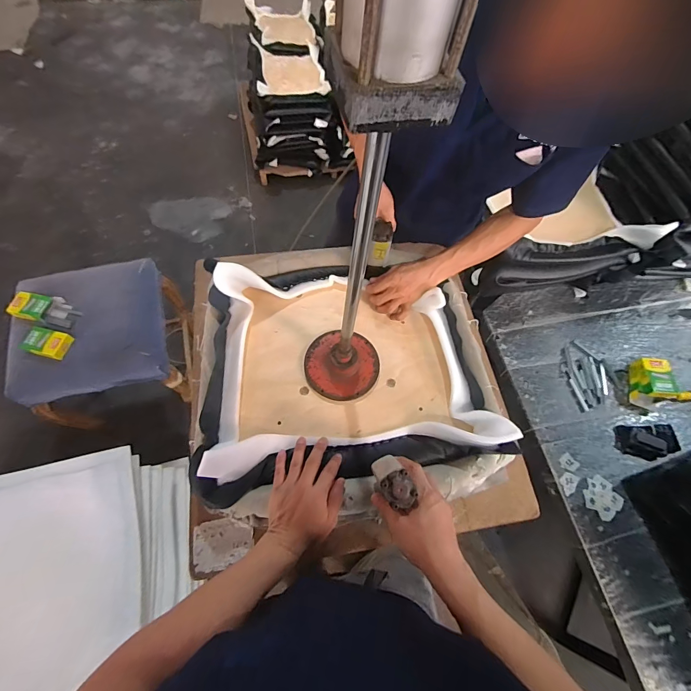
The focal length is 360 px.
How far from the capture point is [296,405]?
2.202 feet

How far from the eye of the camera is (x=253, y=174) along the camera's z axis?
2.465 meters

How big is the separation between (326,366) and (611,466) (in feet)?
2.866

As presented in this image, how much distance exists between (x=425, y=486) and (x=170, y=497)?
106.0 centimetres

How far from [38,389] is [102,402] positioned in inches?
25.90

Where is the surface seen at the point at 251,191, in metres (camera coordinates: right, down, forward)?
(-0.641, -1.044, 2.425)

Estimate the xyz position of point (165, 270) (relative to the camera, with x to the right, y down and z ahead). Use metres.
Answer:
(-1.045, -0.434, 2.077)

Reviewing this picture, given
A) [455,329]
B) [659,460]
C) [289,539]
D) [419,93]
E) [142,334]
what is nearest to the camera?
[419,93]

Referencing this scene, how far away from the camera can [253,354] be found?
71.5cm

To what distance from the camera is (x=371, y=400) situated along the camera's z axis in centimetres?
68.2

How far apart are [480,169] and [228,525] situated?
2.550 ft

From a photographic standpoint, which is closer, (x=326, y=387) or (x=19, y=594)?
(x=326, y=387)

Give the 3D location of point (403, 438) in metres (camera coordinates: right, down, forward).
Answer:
(0.110, 0.176, 0.673)

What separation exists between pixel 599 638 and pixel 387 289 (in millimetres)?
1528

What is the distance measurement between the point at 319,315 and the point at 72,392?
909 mm

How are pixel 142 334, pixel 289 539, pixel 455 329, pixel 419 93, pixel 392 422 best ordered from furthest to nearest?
1. pixel 142 334
2. pixel 455 329
3. pixel 392 422
4. pixel 289 539
5. pixel 419 93

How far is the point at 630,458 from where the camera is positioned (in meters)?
1.004

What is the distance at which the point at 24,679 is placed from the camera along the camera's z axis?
80.6cm

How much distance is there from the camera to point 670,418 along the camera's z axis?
1047 mm

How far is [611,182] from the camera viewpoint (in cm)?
115.0

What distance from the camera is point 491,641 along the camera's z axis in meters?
0.379

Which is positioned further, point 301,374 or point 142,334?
point 142,334

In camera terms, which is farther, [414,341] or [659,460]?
[659,460]
